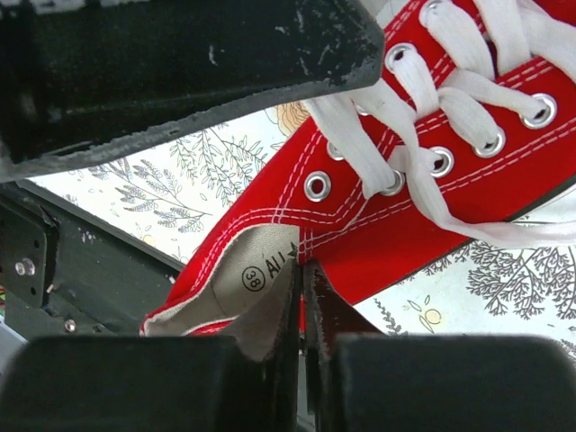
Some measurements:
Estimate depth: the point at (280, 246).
I'd estimate 13.9 centimetres.

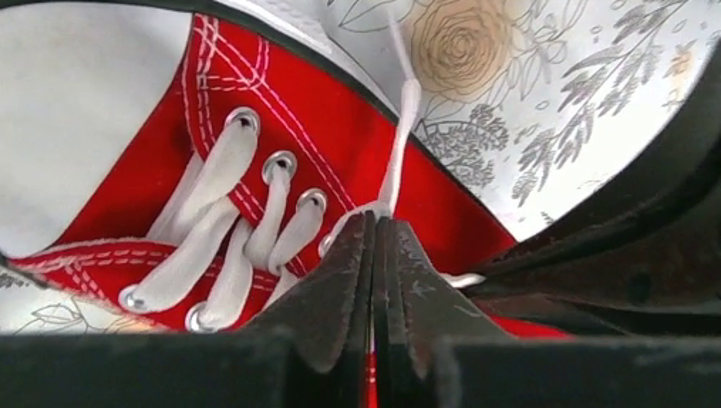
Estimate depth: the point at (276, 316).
I'd estimate 8.7 centimetres.

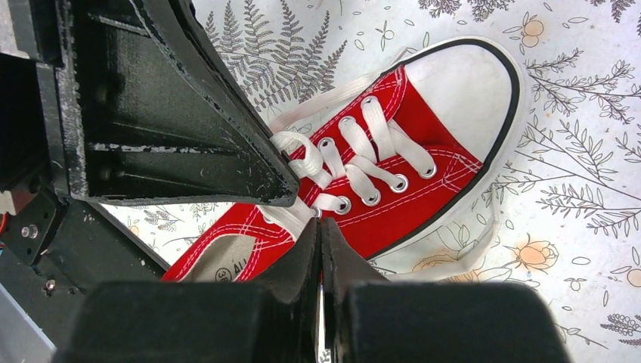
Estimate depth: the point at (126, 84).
I'd estimate 10.7 centimetres.

